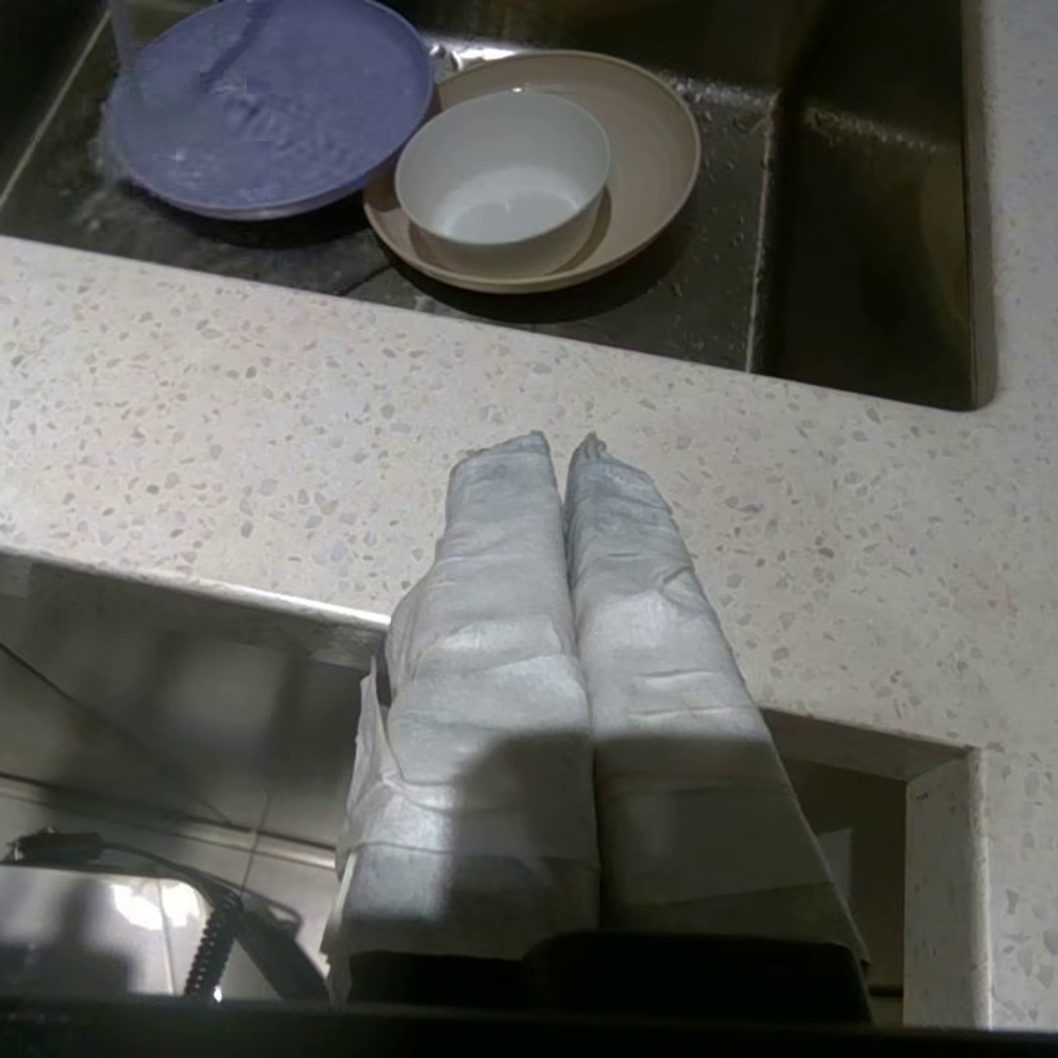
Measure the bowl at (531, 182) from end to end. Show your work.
True span ~ 12.2 cm
Edges: (396, 182), (606, 182)
Span in pixels = 606 - 396 = 210 px
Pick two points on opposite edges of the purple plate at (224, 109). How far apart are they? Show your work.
True span ~ 19.5 cm
Edges: (106, 109), (426, 109)
Span in pixels = 426 - 106 = 320 px
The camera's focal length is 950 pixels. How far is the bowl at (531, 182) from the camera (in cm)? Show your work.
Distance = focal length * true span / span in pixels = 950 * 12.2 / 210 = 55.2 cm
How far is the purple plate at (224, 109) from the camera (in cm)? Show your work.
Distance = focal length * true span / span in pixels = 950 * 19.5 / 320 = 57.9 cm
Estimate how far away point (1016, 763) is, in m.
0.22
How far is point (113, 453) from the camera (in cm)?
25.1
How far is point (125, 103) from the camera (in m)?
0.58
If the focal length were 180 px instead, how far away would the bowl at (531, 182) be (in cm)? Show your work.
Distance = focal length * true span / span in pixels = 180 * 12.2 / 210 = 10.5 cm
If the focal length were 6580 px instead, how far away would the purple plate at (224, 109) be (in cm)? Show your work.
Distance = focal length * true span / span in pixels = 6580 * 19.5 / 320 = 401.0 cm
